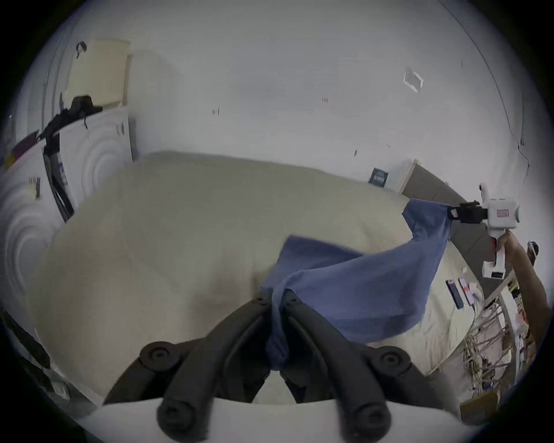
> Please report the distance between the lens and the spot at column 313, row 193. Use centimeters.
Around 73.5cm.
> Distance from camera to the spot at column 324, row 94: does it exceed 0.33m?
Yes.
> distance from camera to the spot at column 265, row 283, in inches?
Around 12.9in.
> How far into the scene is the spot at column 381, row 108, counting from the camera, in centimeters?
Around 82.3cm.
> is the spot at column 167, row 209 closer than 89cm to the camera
Yes.
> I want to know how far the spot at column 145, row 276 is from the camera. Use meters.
Around 0.269m.
